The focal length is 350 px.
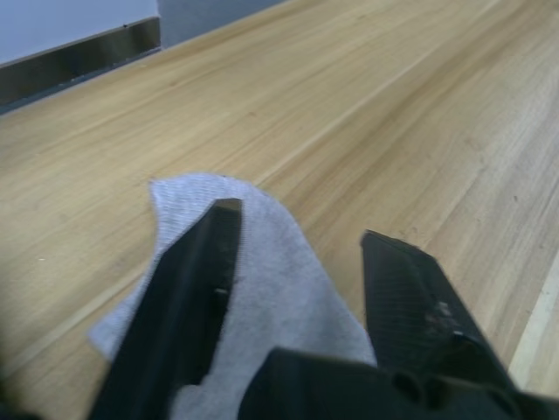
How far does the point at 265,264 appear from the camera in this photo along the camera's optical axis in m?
0.12

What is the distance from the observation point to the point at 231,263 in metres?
0.08

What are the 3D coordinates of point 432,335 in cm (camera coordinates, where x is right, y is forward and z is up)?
(2.9, 6.4, -2.4)

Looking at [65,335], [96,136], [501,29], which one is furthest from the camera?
[501,29]

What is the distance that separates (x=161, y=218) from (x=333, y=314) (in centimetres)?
7.3

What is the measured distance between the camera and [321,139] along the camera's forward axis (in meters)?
0.19

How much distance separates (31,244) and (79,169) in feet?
0.12

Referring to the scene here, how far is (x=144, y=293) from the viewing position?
6.3cm

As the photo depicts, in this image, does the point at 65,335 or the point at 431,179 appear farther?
the point at 431,179

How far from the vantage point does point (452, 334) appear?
6.2cm

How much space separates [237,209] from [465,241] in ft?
0.39

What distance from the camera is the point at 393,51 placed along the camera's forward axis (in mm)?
237

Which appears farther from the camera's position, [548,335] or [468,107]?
[468,107]

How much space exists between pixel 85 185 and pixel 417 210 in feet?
0.49

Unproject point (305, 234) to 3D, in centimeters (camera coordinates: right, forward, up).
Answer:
(1.1, 15.5, -1.1)

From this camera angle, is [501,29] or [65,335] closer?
[65,335]

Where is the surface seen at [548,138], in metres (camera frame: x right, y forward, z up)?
(0.162, 0.203, 0.043)

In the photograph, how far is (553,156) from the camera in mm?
194

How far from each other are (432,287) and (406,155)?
0.13 m

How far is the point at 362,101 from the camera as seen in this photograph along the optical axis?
0.20 m

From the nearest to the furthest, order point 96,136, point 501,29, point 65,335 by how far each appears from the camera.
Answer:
1. point 65,335
2. point 96,136
3. point 501,29

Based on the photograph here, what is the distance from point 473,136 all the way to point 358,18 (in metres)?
0.13

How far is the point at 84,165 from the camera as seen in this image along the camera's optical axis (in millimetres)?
147
